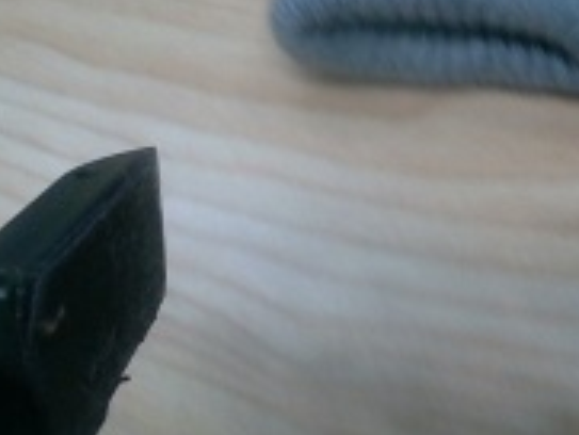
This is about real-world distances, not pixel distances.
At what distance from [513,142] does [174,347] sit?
0.086m

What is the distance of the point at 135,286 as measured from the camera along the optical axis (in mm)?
90

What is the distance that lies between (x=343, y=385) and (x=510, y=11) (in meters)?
0.085

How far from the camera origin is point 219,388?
0.136m

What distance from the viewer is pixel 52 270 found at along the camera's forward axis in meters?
0.071

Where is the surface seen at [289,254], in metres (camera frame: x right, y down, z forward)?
(0.001, 0.008, 0.149)

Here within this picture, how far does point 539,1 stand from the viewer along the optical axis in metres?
0.142

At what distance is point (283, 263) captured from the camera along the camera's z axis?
0.149m

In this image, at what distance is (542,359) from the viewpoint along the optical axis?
128 mm

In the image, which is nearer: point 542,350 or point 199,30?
point 542,350

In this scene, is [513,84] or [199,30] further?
[199,30]

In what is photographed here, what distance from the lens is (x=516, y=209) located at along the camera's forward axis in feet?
0.480

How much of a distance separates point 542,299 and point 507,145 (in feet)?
0.127

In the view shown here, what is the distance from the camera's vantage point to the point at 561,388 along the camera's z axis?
0.125m

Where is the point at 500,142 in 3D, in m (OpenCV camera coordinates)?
(0.049, -0.017, 0.156)

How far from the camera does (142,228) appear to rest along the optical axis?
9.3cm

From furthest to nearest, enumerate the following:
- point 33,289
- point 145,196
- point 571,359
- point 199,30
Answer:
1. point 199,30
2. point 571,359
3. point 145,196
4. point 33,289

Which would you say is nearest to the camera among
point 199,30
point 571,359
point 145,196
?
point 145,196

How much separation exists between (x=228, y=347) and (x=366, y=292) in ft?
0.095

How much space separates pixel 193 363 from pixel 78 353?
65 millimetres

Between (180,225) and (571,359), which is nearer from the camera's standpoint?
(571,359)

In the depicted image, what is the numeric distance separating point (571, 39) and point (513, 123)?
0.077 feet

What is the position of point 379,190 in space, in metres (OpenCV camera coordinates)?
(0.020, -0.006, 0.155)
